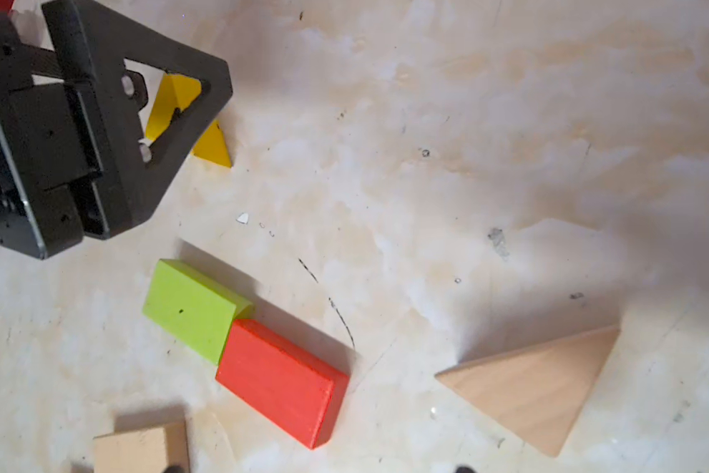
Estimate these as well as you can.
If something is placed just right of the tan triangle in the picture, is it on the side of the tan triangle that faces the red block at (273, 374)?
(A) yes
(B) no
B
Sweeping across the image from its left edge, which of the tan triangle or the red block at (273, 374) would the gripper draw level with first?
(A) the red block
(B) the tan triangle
A
